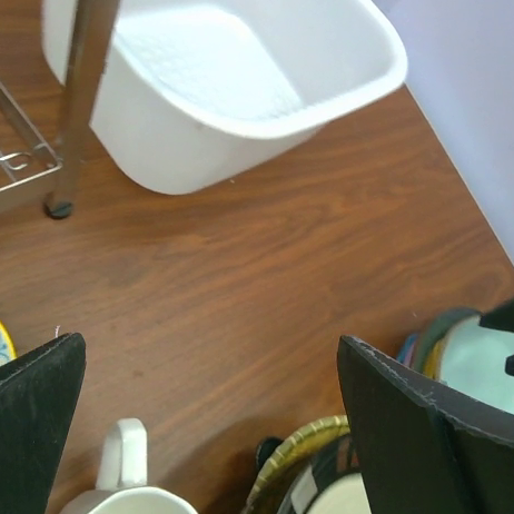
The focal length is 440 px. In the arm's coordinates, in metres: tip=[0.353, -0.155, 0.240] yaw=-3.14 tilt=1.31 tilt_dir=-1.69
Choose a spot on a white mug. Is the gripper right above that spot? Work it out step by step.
White mug: pixel (124, 505)
Where the gripper would land: (97, 416)
Gap right in the picture ≈ 0.005 m
Gap up in the picture ≈ -0.056 m
Picture right, in the arm's axes = (cos(yaw), sin(yaw)) = (cos(-3.14), sin(-3.14)) = (-1.000, -0.002)
Picture up, in the arm's axes = (-sin(yaw), cos(yaw)) = (0.002, -1.000)
Move = gap right × picture right + gap up × picture up = 0.005 × (-1.000, -0.002) + (-0.056) × (0.002, -1.000) = (-0.005, 0.056) m
New position = tip + move = (0.353, -0.155) + (-0.005, 0.056) = (0.348, -0.099) m
Length of the move = √((-0.005)² + 0.056²) = 0.056 m
Lined up (within 0.02 m)? 0.056 ≥ 0.02, so no
